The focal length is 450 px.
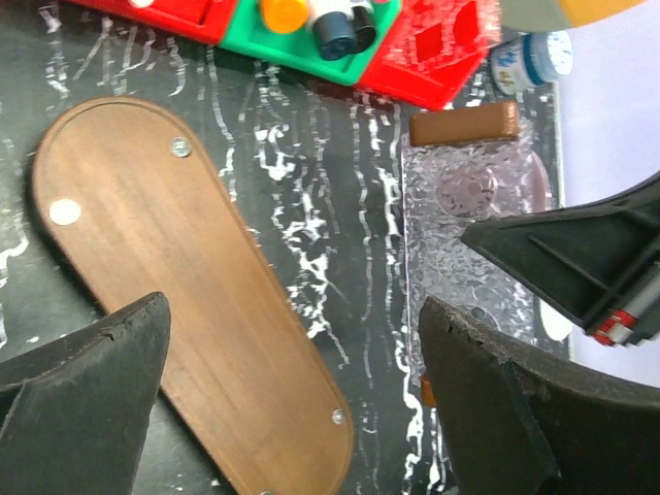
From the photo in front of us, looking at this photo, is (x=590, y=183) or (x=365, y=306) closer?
(x=365, y=306)

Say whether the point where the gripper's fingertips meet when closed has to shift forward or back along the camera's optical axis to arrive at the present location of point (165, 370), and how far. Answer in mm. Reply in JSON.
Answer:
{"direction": "forward", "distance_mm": 99}

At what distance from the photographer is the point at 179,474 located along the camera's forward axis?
0.905 ft

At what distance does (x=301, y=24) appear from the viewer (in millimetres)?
279

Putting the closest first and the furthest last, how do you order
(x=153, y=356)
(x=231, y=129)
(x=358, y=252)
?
1. (x=153, y=356)
2. (x=231, y=129)
3. (x=358, y=252)

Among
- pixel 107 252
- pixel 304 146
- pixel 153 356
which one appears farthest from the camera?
pixel 304 146

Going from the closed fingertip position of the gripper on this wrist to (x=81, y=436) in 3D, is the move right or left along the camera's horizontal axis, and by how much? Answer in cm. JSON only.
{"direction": "left", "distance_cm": 3.7}

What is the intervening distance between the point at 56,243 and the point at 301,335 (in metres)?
0.167

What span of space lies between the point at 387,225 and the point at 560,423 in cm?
35.5

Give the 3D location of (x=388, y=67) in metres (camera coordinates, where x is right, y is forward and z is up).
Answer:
(0.047, 0.365, 0.146)

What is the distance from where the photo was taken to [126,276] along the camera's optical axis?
0.773ft

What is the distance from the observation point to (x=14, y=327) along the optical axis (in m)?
0.220

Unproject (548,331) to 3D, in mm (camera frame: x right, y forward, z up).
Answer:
(206, 435, -80)

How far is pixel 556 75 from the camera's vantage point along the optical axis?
1.786 feet

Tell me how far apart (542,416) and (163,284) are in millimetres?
218

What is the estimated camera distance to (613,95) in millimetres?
713

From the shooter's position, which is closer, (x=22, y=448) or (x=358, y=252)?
(x=22, y=448)

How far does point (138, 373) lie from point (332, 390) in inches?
9.25

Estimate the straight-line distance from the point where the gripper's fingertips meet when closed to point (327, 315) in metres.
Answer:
0.221

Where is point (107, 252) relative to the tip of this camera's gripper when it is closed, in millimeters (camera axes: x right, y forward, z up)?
(-106, 81, 17)

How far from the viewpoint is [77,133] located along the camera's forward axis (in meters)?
0.222

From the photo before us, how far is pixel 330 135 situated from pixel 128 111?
18.0 cm

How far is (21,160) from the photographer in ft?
0.743

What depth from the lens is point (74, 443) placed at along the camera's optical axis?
8.2 centimetres

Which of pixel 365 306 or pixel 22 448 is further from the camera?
pixel 365 306

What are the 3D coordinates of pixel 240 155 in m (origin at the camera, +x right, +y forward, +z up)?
(-0.065, 0.320, 0.067)

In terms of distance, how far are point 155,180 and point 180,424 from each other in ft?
0.507
